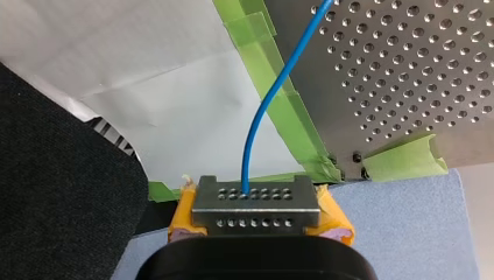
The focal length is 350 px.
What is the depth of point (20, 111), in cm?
47.3
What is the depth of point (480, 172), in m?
0.400
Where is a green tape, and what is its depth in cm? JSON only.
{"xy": [409, 161], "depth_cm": 38.2}
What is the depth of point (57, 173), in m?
0.482
